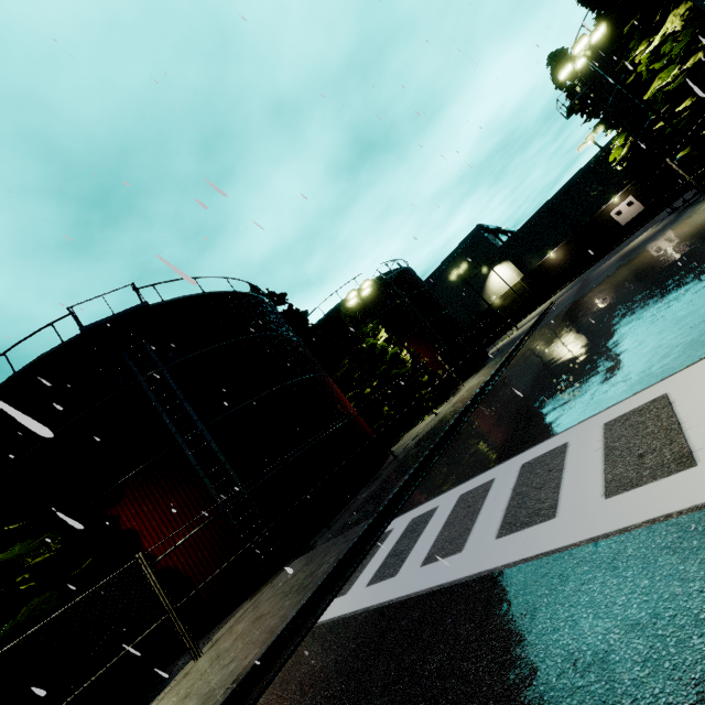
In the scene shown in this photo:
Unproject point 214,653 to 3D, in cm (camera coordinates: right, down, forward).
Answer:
(-318, 693, 811)

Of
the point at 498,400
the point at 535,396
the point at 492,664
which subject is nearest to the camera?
the point at 492,664

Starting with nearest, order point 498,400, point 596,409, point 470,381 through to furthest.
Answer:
point 596,409
point 498,400
point 470,381

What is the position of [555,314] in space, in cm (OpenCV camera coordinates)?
(1470, -275, 2550)

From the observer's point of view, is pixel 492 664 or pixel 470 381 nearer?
pixel 492 664

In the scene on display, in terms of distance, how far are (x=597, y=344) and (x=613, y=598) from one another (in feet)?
27.6

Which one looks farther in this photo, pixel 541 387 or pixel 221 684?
pixel 541 387

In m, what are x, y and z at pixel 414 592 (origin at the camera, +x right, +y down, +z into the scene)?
(0.82, 3.16, 4.65)

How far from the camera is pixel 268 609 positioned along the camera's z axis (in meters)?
8.14

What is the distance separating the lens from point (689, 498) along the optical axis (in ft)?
9.29

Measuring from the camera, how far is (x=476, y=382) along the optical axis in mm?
22469

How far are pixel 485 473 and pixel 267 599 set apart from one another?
673cm

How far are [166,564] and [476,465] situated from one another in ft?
37.5

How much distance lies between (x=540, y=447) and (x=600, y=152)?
55576 millimetres

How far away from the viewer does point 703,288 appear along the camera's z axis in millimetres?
7180

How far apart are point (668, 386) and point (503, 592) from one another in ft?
11.6

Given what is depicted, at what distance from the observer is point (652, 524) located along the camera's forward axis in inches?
112

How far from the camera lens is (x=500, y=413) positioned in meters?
10.2

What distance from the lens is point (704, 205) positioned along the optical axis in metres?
18.5

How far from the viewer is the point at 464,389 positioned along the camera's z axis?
23.4 metres

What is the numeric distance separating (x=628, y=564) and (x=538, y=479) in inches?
91.8

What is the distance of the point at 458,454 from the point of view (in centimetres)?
949

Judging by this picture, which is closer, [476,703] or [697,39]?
[476,703]
